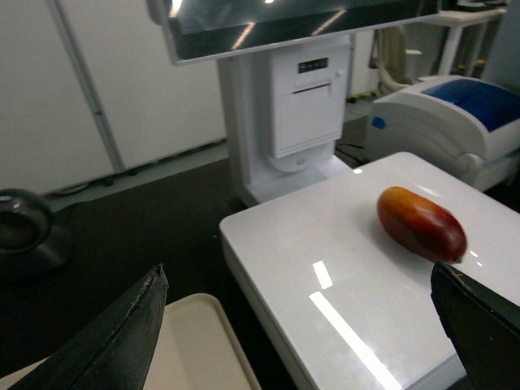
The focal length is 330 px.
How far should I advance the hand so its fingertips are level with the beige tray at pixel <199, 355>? The beige tray at pixel <199, 355>: 16.4 centimeters.
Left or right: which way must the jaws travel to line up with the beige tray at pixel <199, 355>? The answer is left.
